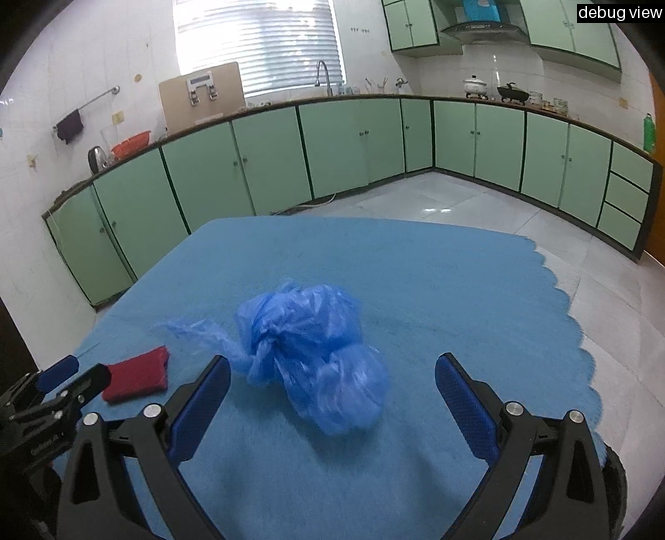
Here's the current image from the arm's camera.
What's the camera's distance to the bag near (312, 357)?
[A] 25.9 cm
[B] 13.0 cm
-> B
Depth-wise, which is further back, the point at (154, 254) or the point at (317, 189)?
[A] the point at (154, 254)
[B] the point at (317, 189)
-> B
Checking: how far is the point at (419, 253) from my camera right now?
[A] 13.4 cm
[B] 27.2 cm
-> B
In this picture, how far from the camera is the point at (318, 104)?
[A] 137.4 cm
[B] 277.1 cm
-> A
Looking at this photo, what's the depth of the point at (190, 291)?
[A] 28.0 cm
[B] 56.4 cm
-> A
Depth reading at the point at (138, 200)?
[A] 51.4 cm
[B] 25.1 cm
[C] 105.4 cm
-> C
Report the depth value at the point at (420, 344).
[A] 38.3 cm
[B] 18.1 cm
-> B
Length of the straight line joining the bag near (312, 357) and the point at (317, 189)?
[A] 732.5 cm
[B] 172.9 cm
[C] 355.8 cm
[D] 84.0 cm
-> B
